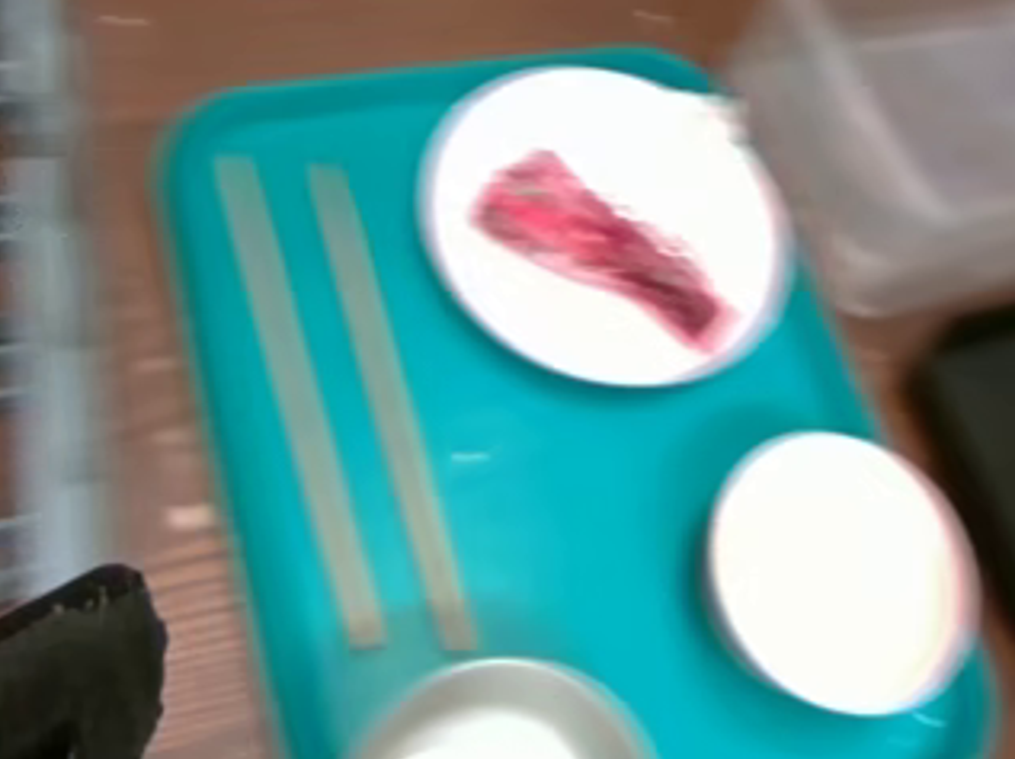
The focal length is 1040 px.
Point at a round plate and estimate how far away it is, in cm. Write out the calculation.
Pixel: (638, 136)
Edge pixels: (424, 182), (787, 272)
Size in the image = sqrt((787 - 424)**2 + (272 - 182)**2) = 374 px
Real size ~ 19.4 cm
Depth = focal length * real size / size in the image = 1040 * 19.4 / 374 = 53.9 cm
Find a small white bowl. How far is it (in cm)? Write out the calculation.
Pixel: (837, 546)
Edge pixels: (843, 437), (843, 712)
Size in the image = 712 - 437 = 275 px
Real size ~ 11.8 cm
Depth = focal length * real size / size in the image = 1040 * 11.8 / 275 = 44.6 cm
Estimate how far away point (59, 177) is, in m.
0.389
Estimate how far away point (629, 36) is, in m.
0.627
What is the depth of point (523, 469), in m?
0.475
